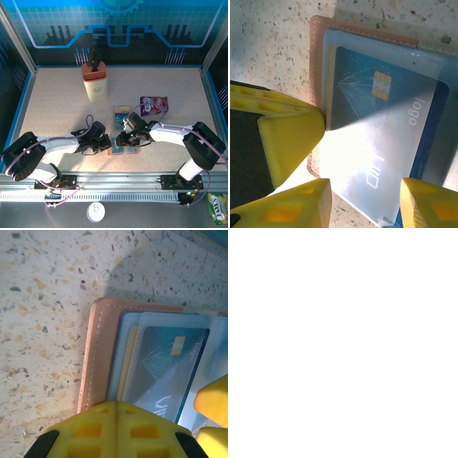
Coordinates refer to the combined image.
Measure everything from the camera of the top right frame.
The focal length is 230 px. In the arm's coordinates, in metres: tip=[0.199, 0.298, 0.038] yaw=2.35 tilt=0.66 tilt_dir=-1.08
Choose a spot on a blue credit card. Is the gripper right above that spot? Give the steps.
Blue credit card: at (384, 124)
Spot straight below the gripper: (390, 168)
Offset right in the picture: about -0.004 m
Offset up in the picture: about 0.020 m
Picture right, in the arm's axes = (cos(yaw), sin(yaw)) = (cos(2.35), sin(2.35)) = (-0.703, 0.711)
Picture up, in the arm's axes = (-sin(yaw), cos(yaw)) = (-0.711, -0.703)
Move = offset right * picture right + offset up * picture up = -0.004 * (-0.703, 0.711) + 0.020 * (-0.711, -0.703) = (-0.011, -0.017) m
New position = tip + move = (0.199, 0.298) + (-0.011, -0.017) = (0.188, 0.281) m
Length of the move = sqrt((-0.011)^2 + (-0.017)^2) = 0.02025 m
Lined up (within 0.02 m)? 0.02025 >= 0.02, so no
